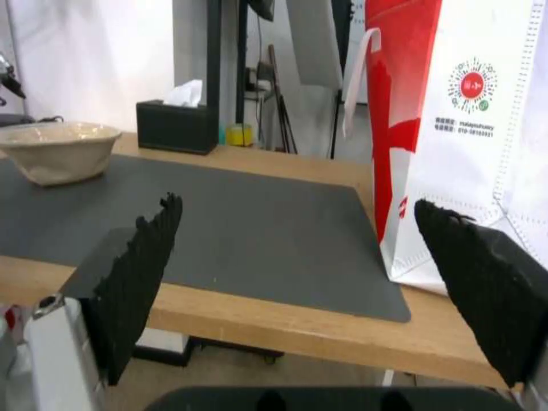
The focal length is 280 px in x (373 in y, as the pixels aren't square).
distance between the bowl @ [57, 151] and point [474, 40]: 0.622m
the bowl @ [57, 151] depth: 0.468m
Euclidean distance point [260, 66] to point [196, 71]: 1.583m
nearer item, point [33, 201] vs point [440, 112]: point [440, 112]
depth reading for point [260, 66]: 2.491m
point [474, 40] observed depth: 0.300m
larger camera distance point [194, 313] or point [196, 71]: point [196, 71]
distance camera to point [21, 62]: 0.906m
